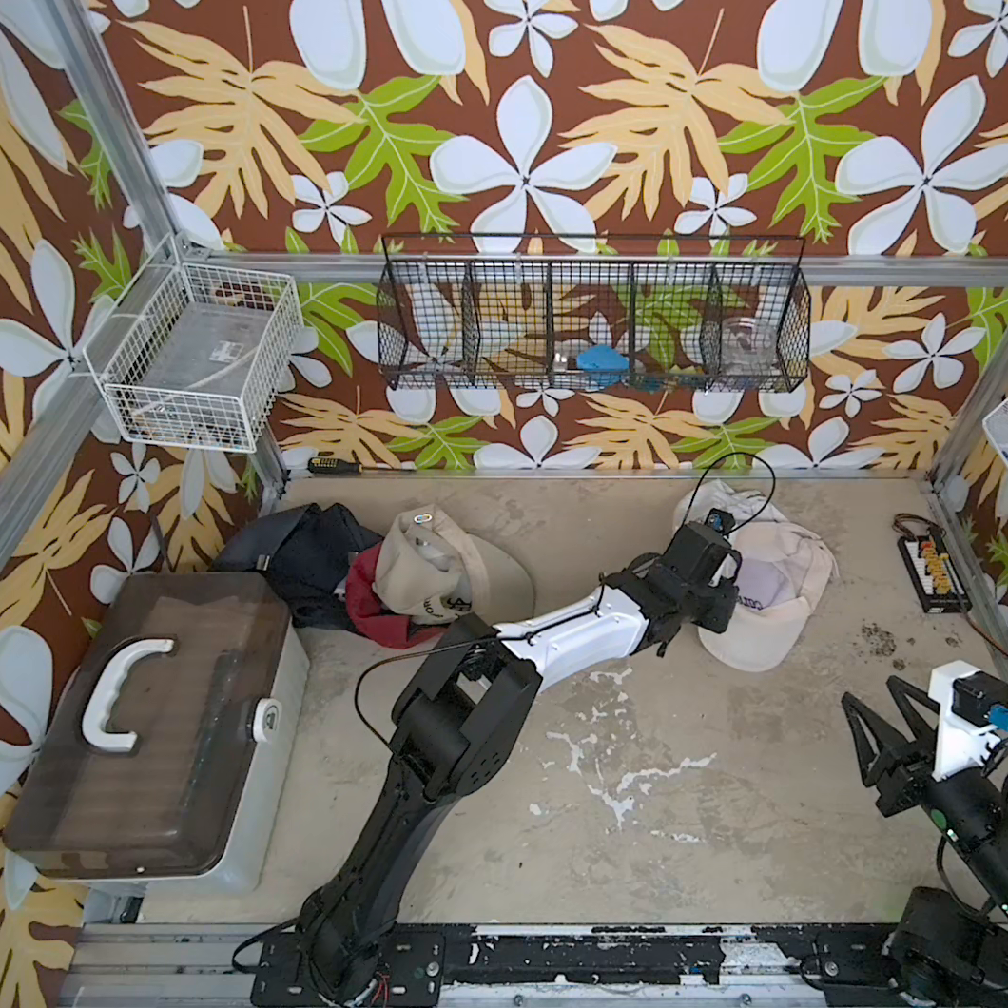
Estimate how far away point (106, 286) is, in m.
0.820
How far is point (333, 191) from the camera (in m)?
0.885
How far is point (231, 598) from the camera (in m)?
0.889
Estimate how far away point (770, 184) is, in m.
0.878
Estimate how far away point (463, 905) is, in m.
0.803
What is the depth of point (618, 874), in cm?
82.4
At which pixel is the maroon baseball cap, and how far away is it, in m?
(383, 627), 0.902 m
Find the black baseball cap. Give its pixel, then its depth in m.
(309, 549), 1.025 m
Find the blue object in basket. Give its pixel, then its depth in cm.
(604, 363), 96.2 cm
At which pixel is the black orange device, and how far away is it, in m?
(937, 574), 1.075 m
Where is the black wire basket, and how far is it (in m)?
(490, 313), 0.998 m
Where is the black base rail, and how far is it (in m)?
(852, 965), 0.754 m
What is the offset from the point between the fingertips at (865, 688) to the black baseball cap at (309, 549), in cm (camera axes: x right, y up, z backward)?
-66.1, 12.7, -37.4
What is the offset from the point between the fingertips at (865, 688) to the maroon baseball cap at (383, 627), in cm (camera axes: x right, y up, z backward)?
-51.9, 2.7, -25.1
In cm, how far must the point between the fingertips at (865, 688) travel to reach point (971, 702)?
13.5
